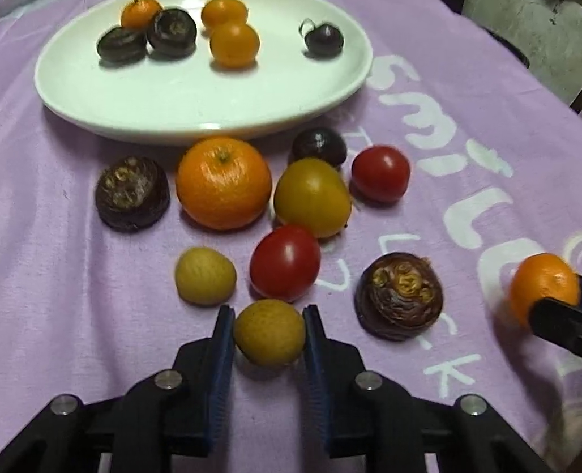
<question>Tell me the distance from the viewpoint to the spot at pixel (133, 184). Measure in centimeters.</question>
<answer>~15.2 cm</answer>
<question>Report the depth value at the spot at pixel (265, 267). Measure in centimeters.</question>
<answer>~13.7 cm</answer>
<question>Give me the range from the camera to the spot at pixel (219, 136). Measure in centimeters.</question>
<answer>~16.0 cm</answer>
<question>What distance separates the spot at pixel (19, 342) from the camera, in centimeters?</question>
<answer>~11.8 cm</answer>
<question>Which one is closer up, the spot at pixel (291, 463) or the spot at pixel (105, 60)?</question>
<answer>The spot at pixel (291, 463)</answer>
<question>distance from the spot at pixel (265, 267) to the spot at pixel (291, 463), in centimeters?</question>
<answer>~8.0 cm</answer>
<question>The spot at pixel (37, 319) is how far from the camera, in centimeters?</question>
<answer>~12.6 cm</answer>
